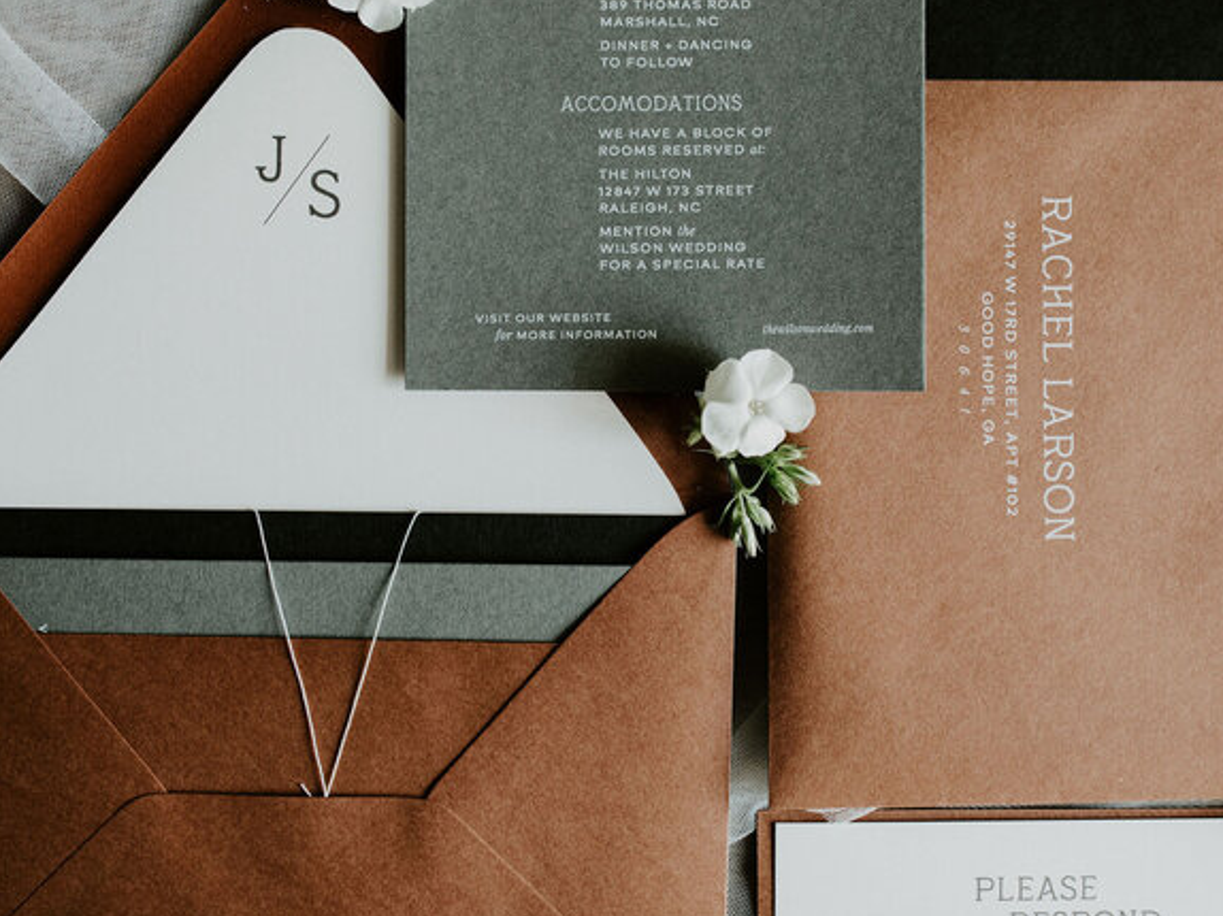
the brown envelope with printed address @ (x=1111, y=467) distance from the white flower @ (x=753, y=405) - 8.1cm
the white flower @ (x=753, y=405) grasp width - 2.2cm
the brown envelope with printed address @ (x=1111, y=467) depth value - 28.5cm
